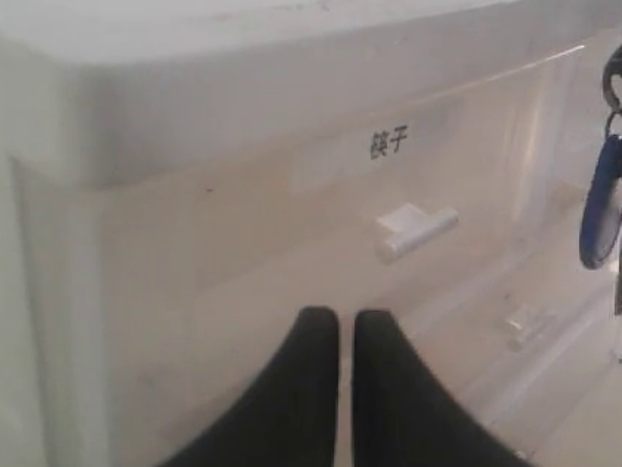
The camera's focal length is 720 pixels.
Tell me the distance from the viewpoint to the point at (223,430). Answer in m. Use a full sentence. In camera coordinates, the point at (223,430) has a depth of 0.079 m.
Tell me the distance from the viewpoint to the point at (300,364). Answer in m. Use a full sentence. In camera coordinates, the point at (300,364) has a depth of 0.096 m.
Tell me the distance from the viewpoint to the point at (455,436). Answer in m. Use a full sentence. In camera coordinates, the point at (455,436) has a depth of 0.078 m.
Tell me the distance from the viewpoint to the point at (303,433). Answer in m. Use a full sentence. In camera coordinates, the point at (303,433) has a depth of 0.079 m.
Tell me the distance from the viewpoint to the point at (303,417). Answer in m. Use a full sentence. In camera coordinates, the point at (303,417) has a depth of 0.086 m.
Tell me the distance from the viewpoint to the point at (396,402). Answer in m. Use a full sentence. In camera coordinates, the point at (396,402) has a depth of 0.087 m.
